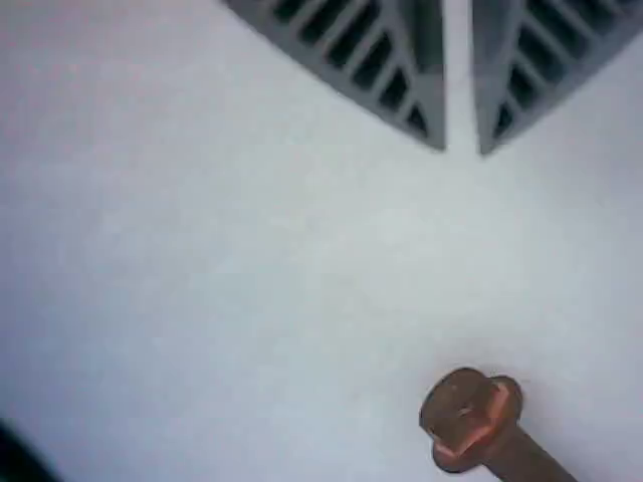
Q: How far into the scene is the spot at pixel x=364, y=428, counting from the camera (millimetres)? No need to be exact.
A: 159 mm
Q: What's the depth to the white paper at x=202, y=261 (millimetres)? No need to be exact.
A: 185 mm
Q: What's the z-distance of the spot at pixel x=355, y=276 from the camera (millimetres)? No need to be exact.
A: 183 mm
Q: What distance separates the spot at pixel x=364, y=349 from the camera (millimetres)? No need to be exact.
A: 170 mm
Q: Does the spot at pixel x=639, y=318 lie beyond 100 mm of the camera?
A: yes
